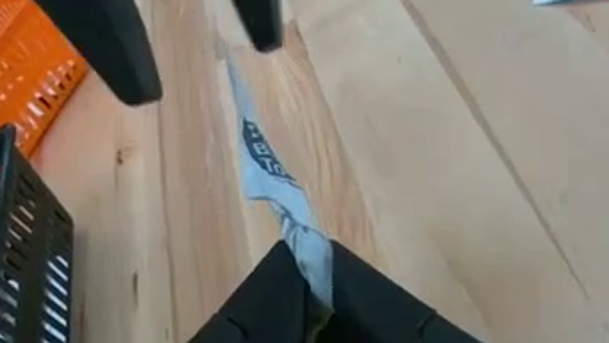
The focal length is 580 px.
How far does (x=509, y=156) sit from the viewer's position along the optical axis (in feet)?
0.591

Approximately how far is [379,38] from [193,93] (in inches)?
3.65

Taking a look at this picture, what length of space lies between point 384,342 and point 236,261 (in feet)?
0.463

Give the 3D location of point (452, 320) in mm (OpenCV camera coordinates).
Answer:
(40, 40, 160)

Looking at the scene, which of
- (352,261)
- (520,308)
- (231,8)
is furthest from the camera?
(231,8)

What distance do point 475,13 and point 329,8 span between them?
0.228 feet

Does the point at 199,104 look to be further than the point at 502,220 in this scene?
Yes

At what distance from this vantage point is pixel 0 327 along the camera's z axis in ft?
0.562

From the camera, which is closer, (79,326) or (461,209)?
(461,209)

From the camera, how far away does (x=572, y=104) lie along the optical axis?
0.593ft

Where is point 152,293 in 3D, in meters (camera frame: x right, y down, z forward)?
(-0.057, 0.046, 0.214)

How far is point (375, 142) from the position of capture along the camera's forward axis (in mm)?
207

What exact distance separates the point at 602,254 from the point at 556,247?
11mm

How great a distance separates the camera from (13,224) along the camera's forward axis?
0.200m

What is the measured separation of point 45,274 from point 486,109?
0.168 metres

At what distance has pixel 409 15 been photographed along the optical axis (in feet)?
0.775

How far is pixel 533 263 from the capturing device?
6.25 inches

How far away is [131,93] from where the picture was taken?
0.350 feet

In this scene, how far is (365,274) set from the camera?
0.089m

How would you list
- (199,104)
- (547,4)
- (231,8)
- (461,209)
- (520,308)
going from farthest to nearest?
(231,8) → (199,104) → (547,4) → (461,209) → (520,308)

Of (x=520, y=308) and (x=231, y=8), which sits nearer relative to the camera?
(x=520, y=308)

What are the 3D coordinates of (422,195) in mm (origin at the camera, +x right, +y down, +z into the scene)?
(37, 8, 186)

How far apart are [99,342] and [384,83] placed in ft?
0.476
